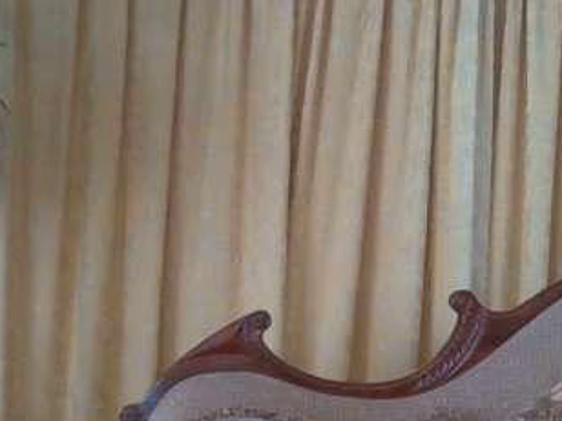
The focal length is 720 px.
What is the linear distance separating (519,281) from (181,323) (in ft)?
3.899

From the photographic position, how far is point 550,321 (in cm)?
191.4

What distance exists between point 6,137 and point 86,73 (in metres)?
0.330

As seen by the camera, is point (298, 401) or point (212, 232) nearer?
point (298, 401)

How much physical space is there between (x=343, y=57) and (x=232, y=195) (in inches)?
23.89

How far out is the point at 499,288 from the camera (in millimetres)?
2499

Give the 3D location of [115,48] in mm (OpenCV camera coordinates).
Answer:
(-533, -521, 2468)

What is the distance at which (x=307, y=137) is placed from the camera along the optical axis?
2.484 m

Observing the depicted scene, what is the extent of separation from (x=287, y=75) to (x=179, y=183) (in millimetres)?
505

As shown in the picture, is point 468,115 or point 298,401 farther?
point 468,115

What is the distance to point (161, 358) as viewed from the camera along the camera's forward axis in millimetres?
2380

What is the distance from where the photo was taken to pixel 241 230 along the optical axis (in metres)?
2.457

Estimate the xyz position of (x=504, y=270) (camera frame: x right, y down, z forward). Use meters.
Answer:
(0.796, 0.213, 2.504)

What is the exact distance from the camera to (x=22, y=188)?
2.419 m

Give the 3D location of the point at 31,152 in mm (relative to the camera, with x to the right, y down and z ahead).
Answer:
(-801, -181, 2428)

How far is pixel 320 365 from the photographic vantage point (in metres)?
2.404

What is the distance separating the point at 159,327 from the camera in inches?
94.38

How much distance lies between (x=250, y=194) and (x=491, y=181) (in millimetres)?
845

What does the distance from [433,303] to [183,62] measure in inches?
45.80

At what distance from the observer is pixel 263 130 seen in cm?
245.5

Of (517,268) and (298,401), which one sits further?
(517,268)
